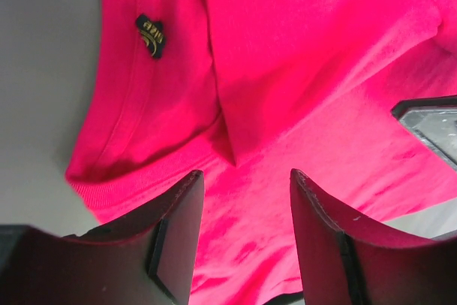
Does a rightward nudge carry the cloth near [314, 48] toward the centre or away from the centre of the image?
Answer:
Away from the centre
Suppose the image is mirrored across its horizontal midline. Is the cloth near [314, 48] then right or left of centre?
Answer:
Right
